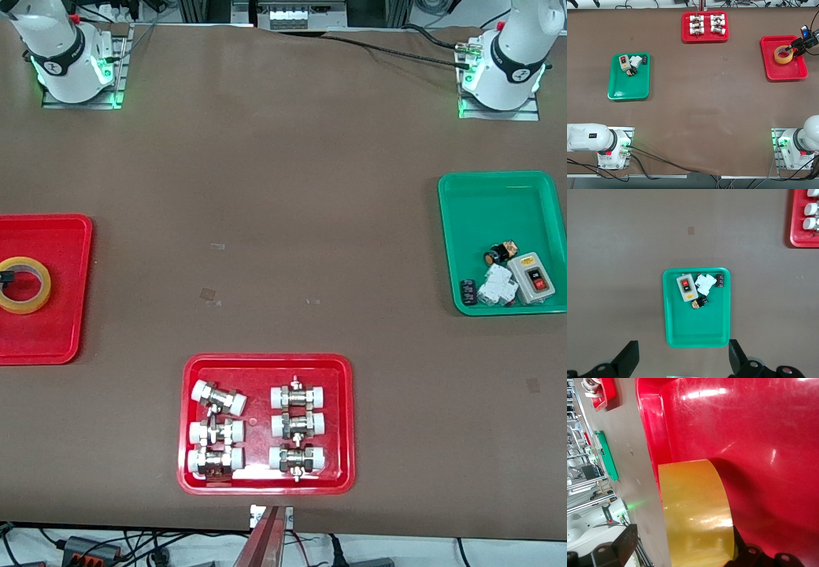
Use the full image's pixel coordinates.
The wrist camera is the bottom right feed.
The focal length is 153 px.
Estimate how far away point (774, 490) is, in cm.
12.3
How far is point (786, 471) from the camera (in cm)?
11.1
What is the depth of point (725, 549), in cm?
11.4
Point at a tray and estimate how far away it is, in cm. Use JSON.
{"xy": [744, 437], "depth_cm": 12.9}
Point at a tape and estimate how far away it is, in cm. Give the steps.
Pixel: (693, 508)
Edges: (664, 519), (730, 510)
Size in pixels = √((730 − 664)² + (519 − 510)²) = 67 px
Actual size ≈ 4.8 cm
Distance = focal length × actual size ÷ size in pixels = 153 × 4.8 ÷ 67 = 11.0 cm
